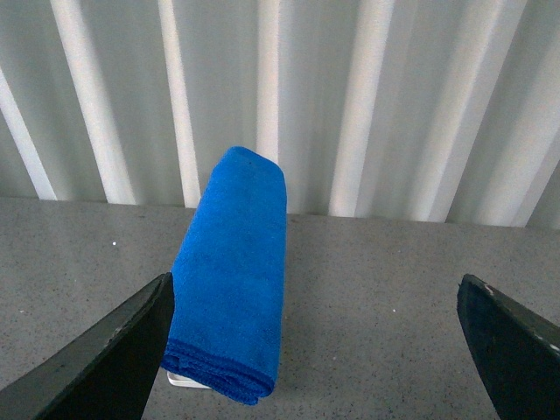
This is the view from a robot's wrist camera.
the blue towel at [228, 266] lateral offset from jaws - left 2.2 inches
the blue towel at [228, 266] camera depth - 13.0 inches
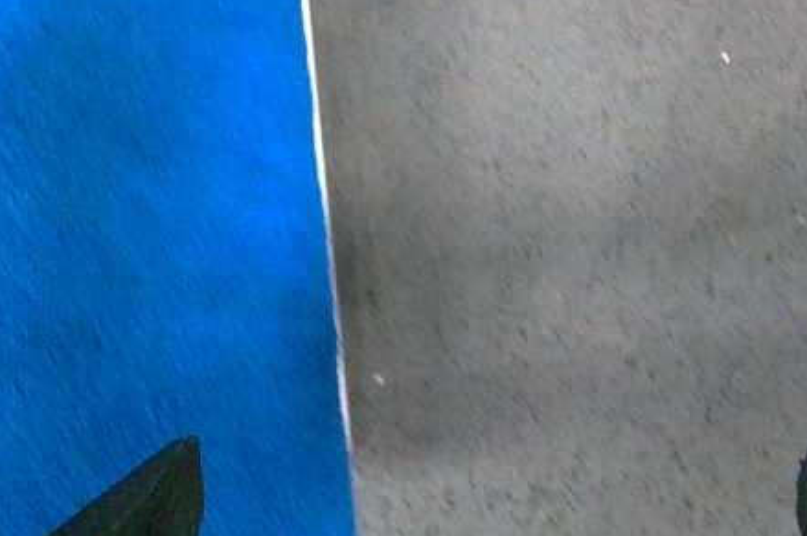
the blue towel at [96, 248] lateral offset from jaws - left 3.4 inches
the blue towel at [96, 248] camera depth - 6.7 inches
